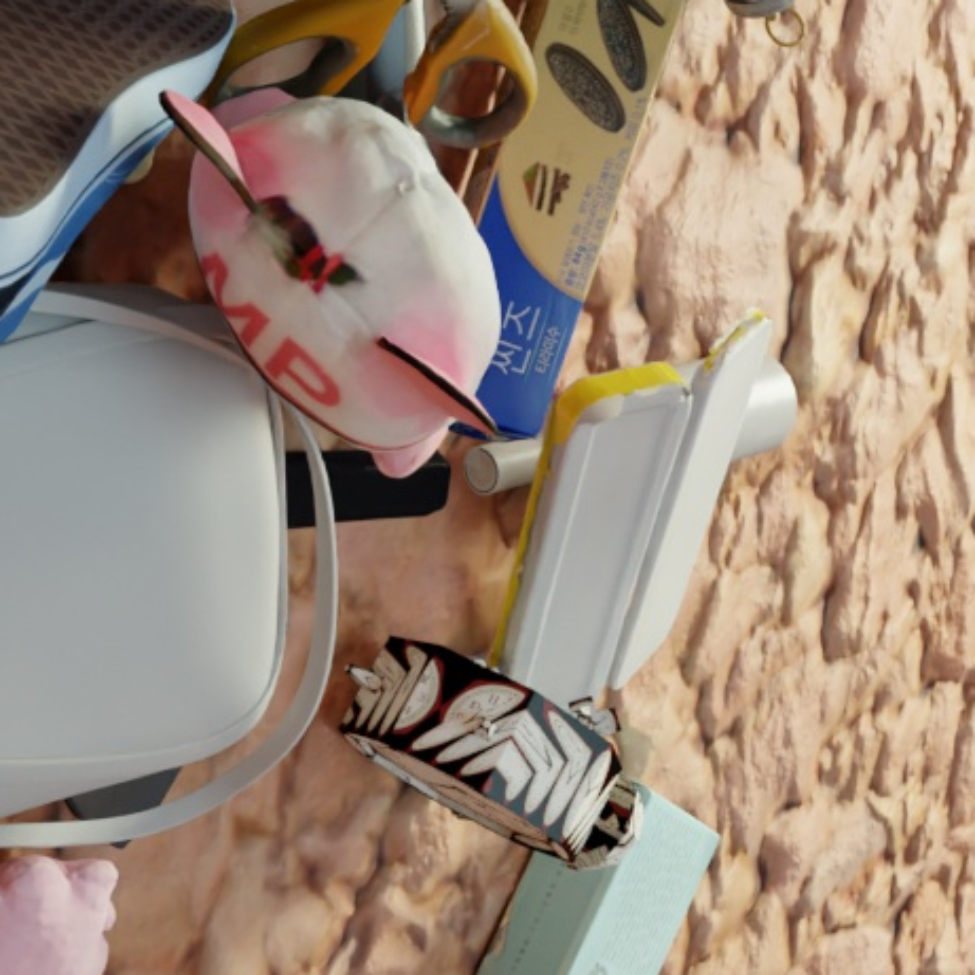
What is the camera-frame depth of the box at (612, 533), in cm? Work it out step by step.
Opposite edges: (759, 317), (535, 691)
True span parallel to the image plane ≈ 19.5 cm
Span in the image = sqrt((759 - 535)^2 + (691 - 317)^2) = 436 px
Focal length ≈ 1940 px
Distance = focal length * true span / span in the image = 1940 * 19.5 / 436 = 86.8 cm
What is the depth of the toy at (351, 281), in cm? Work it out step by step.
Opposite edges: (249, 91), (432, 455)
True span parallel to the image plane ≈ 13.6 cm
Span in the image = sqrt((432 - 249)^2 + (455 - 91)^2) = 407 px
Distance = focal length * true span / span in the image = 1940 * 13.6 / 407 = 64.8 cm
